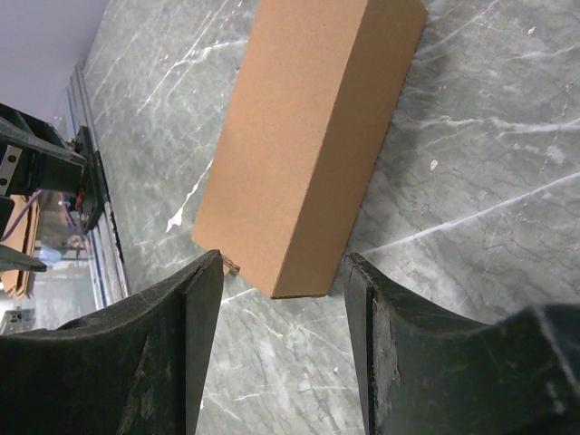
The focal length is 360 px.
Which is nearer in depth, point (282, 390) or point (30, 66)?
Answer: point (282, 390)
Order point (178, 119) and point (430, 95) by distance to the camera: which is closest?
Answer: point (430, 95)
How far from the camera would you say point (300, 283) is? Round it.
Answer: 20 centimeters
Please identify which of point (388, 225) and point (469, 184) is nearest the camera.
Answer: point (469, 184)
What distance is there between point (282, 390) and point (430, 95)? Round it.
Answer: 21 centimeters
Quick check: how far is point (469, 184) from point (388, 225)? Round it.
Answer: 5 centimeters
